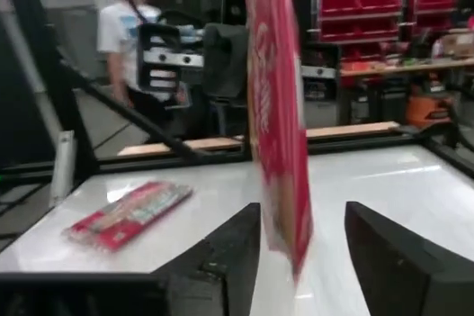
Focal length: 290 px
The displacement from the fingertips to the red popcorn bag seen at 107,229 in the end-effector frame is 24 cm left, 17 cm down and 25 cm forward.
